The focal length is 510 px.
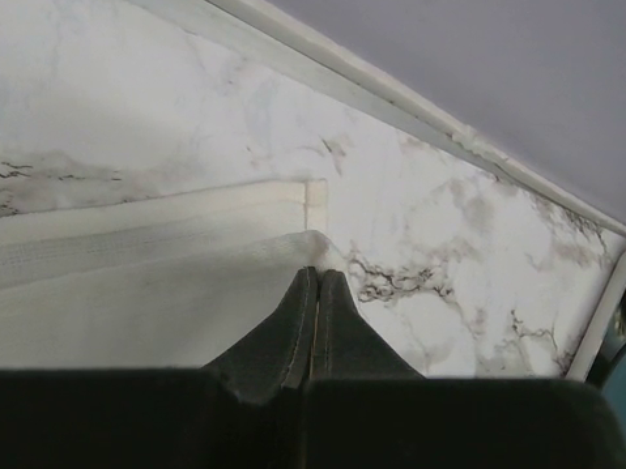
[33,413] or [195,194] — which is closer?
[33,413]

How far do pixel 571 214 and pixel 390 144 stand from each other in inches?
7.37

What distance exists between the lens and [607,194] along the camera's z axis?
0.36 metres

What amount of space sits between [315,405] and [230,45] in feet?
0.62

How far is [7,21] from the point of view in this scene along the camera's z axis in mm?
156

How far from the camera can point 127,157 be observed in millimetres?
177

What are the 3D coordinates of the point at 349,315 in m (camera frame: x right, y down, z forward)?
(0.008, 0.017, 0.107)

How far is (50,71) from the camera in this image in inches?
6.41

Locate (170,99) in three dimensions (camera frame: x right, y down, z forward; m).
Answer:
(-0.051, -0.048, 0.185)

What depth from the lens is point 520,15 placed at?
0.18 metres

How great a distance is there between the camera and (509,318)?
313mm

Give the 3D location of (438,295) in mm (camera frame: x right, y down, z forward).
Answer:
(68, 33, 273)

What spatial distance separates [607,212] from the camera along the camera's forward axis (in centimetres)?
39.1

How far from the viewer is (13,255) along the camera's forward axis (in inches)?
6.17

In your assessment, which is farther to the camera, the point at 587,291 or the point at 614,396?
the point at 587,291

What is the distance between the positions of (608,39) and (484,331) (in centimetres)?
17.4

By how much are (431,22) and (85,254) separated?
15.6 cm

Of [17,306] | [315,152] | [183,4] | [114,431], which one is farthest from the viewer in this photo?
[315,152]

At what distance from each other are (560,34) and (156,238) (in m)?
0.17

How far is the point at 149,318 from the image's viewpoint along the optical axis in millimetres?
180

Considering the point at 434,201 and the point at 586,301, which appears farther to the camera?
the point at 586,301

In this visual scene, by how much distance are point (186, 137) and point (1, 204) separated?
0.06 m

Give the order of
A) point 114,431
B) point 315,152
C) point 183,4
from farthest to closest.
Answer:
point 315,152, point 183,4, point 114,431
